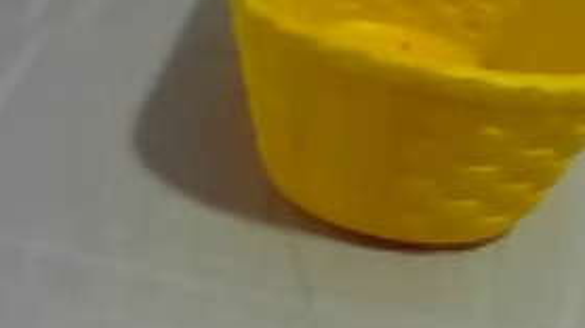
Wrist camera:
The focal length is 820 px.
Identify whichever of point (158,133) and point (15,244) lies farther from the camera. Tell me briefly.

The farther one is point (158,133).

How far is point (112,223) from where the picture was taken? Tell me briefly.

About 15.5 inches from the camera.

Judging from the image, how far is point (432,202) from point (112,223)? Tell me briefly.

It comes to 6.1 inches.

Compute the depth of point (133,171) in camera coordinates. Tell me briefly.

It's about 16.8 inches away.

